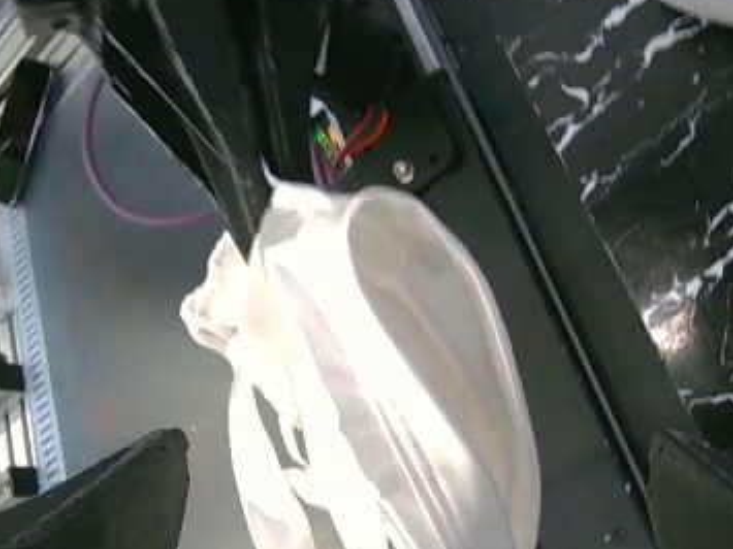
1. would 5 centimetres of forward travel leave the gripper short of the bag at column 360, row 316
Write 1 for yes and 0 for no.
0
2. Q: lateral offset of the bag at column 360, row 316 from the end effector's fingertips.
Around 1.1 centimetres left.
